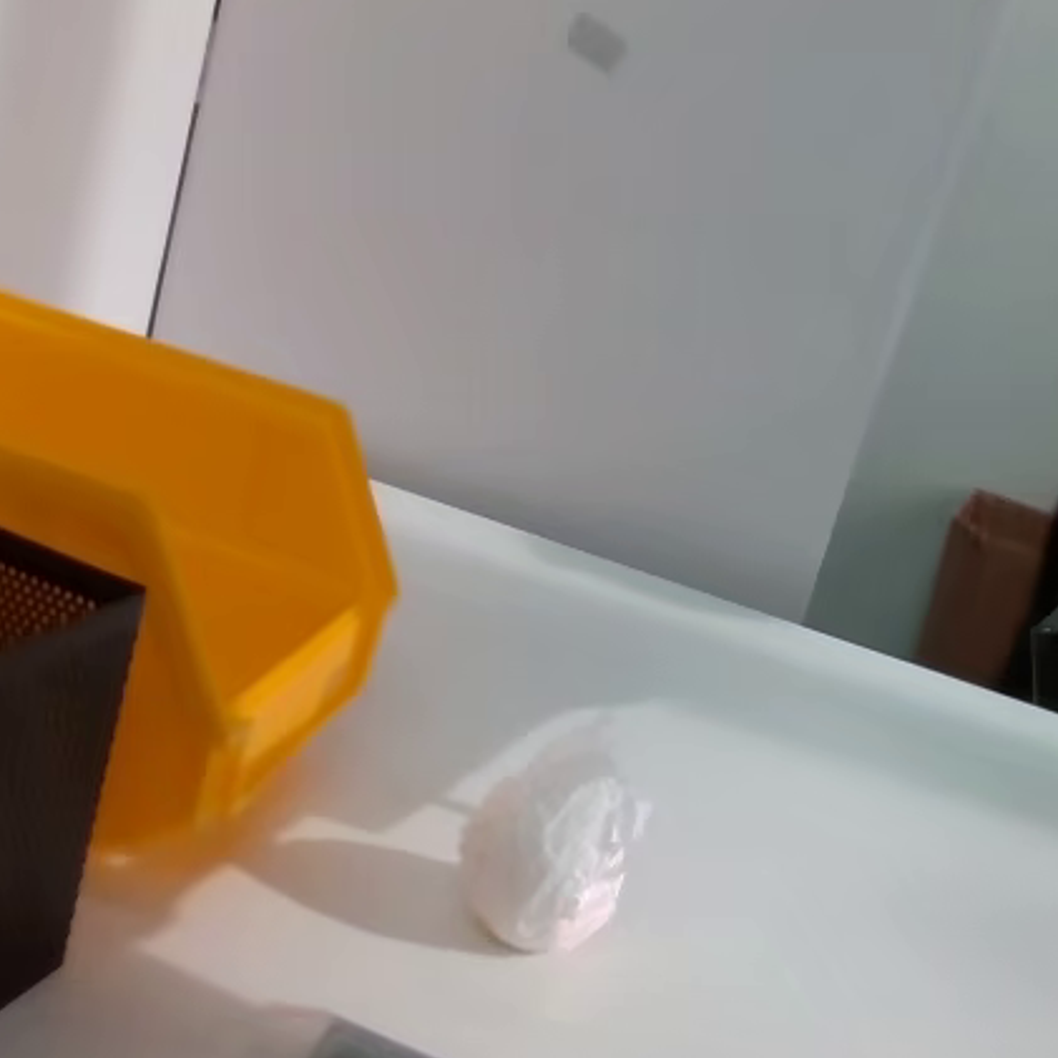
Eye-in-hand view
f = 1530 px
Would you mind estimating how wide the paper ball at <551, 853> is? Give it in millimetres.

Around 65 millimetres across.

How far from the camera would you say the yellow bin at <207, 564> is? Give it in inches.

Approximately 21.1 inches.

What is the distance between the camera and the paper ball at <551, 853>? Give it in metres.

It's about 0.476 metres away.

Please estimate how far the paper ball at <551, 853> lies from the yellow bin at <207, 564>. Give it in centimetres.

The distance is about 16.6 centimetres.

